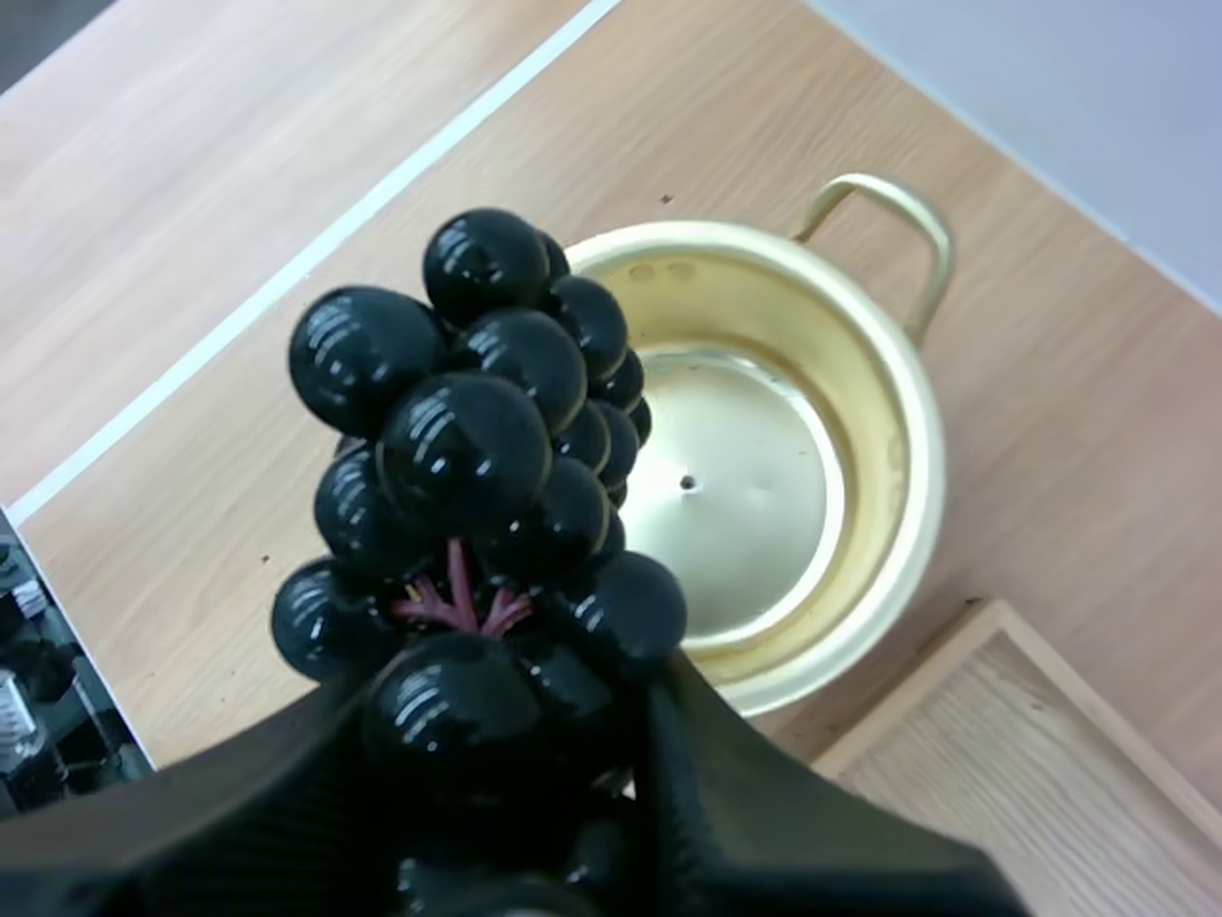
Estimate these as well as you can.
Out of the open pot and one of the grapes, which one is the farther away?
The open pot.

How broad is the grapes?
0.8 in.

